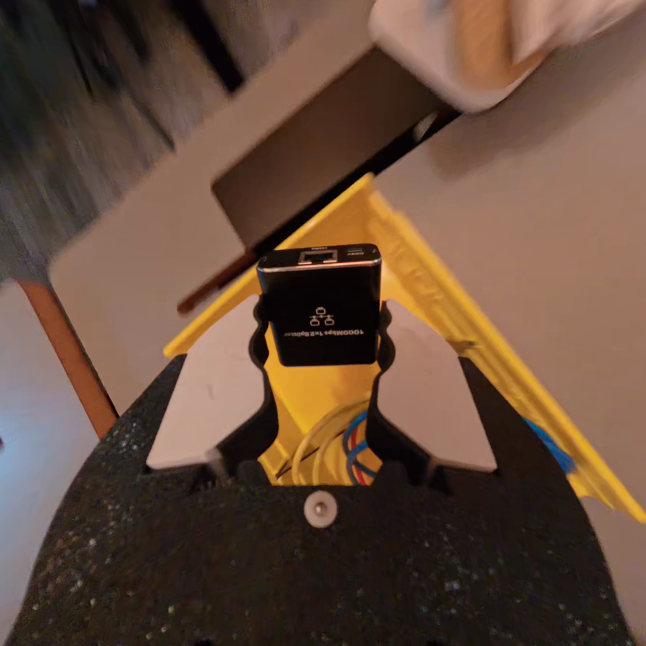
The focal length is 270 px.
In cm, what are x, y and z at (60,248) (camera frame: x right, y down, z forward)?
(-126.3, -36.0, 130.5)

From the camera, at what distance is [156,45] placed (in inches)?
45.77

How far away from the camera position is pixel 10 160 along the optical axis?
1.363 metres

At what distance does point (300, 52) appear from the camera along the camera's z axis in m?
0.299

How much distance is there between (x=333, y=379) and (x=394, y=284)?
0.122 m

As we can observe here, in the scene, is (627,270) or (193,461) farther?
(627,270)

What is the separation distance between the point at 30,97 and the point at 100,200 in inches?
26.33

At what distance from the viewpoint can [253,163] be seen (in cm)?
31.6

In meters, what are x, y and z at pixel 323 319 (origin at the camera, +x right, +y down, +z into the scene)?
(0.000, -0.001, 0.124)

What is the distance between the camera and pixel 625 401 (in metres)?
0.247

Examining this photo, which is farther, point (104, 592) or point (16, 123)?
point (16, 123)

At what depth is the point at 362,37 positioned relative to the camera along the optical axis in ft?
0.934

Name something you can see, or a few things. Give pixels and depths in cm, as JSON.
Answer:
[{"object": "switch", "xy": [323, 307], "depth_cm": 12.1}, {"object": "yellow bin", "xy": [412, 265], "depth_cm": 21.2}, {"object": "grey tabletop", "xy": [524, 227], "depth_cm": 26.1}, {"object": "dark flat panel", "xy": [314, 157], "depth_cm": 30.1}]

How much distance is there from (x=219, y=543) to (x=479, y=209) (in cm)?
31.9

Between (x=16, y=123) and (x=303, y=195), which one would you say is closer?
(x=303, y=195)

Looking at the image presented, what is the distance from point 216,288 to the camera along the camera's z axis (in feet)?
1.112

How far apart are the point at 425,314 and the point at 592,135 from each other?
21.7 centimetres

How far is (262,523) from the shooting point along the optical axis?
47mm
